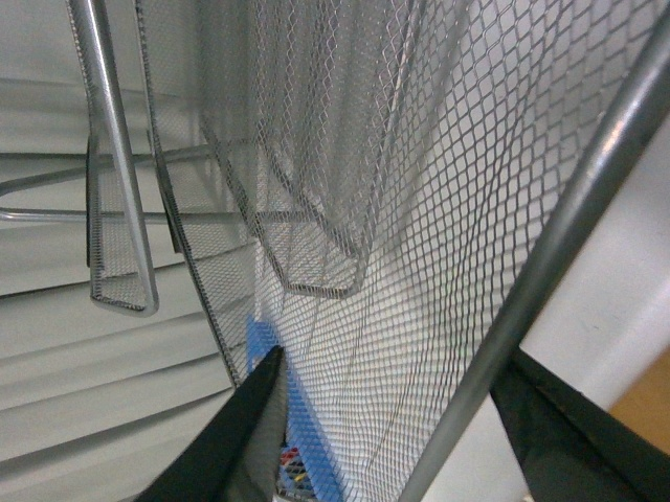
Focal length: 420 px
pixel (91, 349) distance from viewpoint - 60.9 centimetres
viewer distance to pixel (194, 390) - 78.1 centimetres
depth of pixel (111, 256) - 27.8 centimetres
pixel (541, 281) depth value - 7.7 centimetres
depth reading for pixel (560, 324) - 17.1 centimetres
